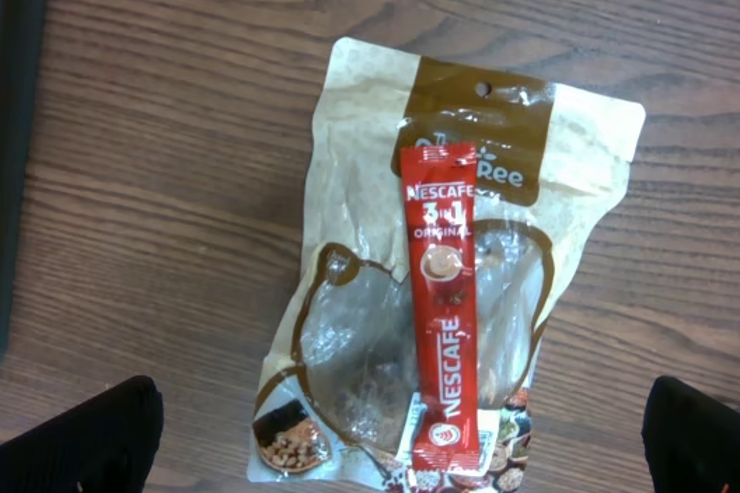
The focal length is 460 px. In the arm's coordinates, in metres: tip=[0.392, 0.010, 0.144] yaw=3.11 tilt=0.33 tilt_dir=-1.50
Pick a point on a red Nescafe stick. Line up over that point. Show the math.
Red Nescafe stick: at (439, 168)
Going straight down, the gripper lands at: (402, 279)
Error right in the picture ≈ 0.015 m
Error up in the picture ≈ 0.053 m
Picture right, in the arm's axes = (cos(yaw), sin(yaw)) = (cos(3.11), sin(3.11)) = (-1.000, 0.032)
Picture up, in the arm's axes = (-sin(yaw), cos(yaw)) = (-0.032, -1.000)
Move = error right * picture right + error up * picture up = 0.015 * (-1.000, 0.032) + 0.053 * (-0.032, -1.000) = (-0.017, -0.053) m
Goal = tip + move = (0.392, 0.010) + (-0.017, -0.053) = (0.375, -0.043) m
Distance to move = sqrt((-0.017)^2 + (-0.053)^2) = 0.056 m
Lined up before moving (within 0.02 m)? 0.056 >= 0.02, so no
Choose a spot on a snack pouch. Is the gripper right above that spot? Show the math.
Snack pouch: at (551, 133)
Going straight down, the gripper lands at: (402, 279)
Error right in the picture ≈ 0.069 m
Error up in the picture ≈ 0.070 m
Picture right, in the arm's axes = (cos(yaw), sin(yaw)) = (cos(3.11), sin(3.11)) = (-1.000, 0.032)
Picture up, in the arm's axes = (-sin(yaw), cos(yaw)) = (-0.032, -1.000)
Move = error right * picture right + error up * picture up = 0.069 * (-1.000, 0.032) + 0.070 * (-0.032, -1.000) = (-0.071, -0.068) m
Goal = tip + move = (0.392, 0.010) + (-0.071, -0.068) = (0.321, -0.058) m
Distance to move = sqrt((-0.071)^2 + (-0.068)^2) = 0.098 m
Lined up (within 0.02 m)? 0.098 >= 0.02, so no
